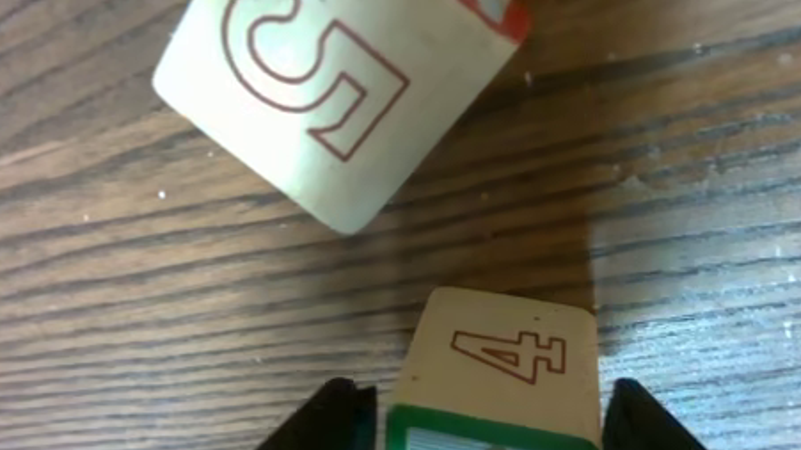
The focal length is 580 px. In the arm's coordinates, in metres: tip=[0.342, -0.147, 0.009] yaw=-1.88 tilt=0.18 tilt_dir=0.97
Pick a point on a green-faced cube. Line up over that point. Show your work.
Green-faced cube: pixel (496, 408)
Going straight down, the gripper lands at: (463, 411)
Gap right in the picture ~ 0.006 m
Gap up in the picture ~ 0.011 m
Picture right, in the arm's axes = (cos(yaw), sin(yaw)) = (cos(-1.88), sin(-1.88)) = (-0.304, -0.953)
Picture up, in the arm's axes = (-sin(yaw), cos(yaw)) = (0.953, -0.304)
Move = gap right * picture right + gap up * picture up = 0.006 * (-0.304, -0.953) + 0.011 * (0.953, -0.304) = (0.009, -0.009) m
Goal = tip + move = (0.342, -0.147) + (0.009, -0.009) = (0.351, -0.156) m
Length of the move = sqrt(0.009**2 + (-0.009)**2) = 0.013 m
Lined up to begin with (within 0.02 m)? 0.013 < 0.02, so yes
